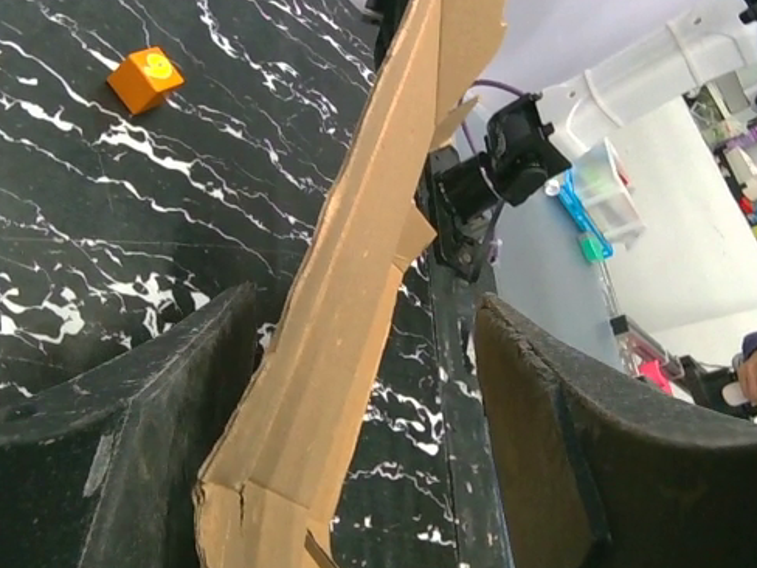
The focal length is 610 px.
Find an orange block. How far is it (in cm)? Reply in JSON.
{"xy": [148, 76], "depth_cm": 37.6}
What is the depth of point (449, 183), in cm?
67.3
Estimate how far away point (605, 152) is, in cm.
105.3
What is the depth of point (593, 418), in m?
0.07
